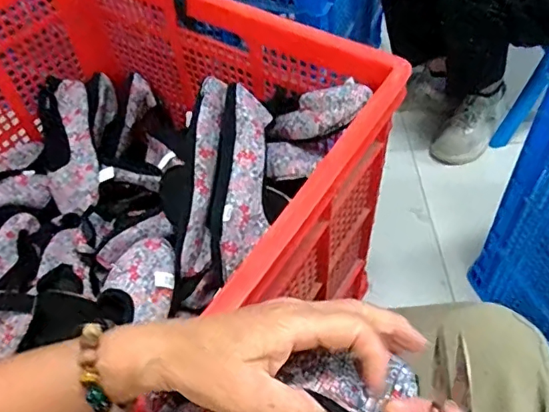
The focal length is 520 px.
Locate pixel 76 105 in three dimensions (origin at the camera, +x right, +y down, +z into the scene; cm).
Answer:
(-36.0, -18.3, 96.9)

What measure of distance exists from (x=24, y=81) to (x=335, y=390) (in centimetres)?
86.6

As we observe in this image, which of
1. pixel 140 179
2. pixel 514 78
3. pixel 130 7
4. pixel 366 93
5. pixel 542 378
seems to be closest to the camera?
pixel 542 378

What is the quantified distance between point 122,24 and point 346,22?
18.84 inches

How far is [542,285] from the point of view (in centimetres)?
85.4

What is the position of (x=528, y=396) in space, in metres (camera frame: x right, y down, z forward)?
(0.191, 0.144, 0.382)

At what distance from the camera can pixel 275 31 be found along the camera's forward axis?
0.773 meters

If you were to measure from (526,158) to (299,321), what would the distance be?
0.671 m

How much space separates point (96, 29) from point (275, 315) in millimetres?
886

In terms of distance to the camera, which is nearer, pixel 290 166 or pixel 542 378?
pixel 542 378

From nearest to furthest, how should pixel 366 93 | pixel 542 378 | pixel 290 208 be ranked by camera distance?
1. pixel 542 378
2. pixel 290 208
3. pixel 366 93

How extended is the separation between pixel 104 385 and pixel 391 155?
3.756 feet

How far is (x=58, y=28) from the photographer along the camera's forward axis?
0.961 m

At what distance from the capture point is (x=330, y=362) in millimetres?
314

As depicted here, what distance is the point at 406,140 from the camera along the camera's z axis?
1.376 meters

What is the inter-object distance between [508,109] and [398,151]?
29.5 centimetres

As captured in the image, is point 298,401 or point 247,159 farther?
point 247,159

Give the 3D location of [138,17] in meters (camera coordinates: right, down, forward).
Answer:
(-0.265, -0.368, 1.030)

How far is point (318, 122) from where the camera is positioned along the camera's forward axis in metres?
0.655

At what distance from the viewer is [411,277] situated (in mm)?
1192

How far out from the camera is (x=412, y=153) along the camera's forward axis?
1356mm

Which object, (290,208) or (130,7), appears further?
(130,7)

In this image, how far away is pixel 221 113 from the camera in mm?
712
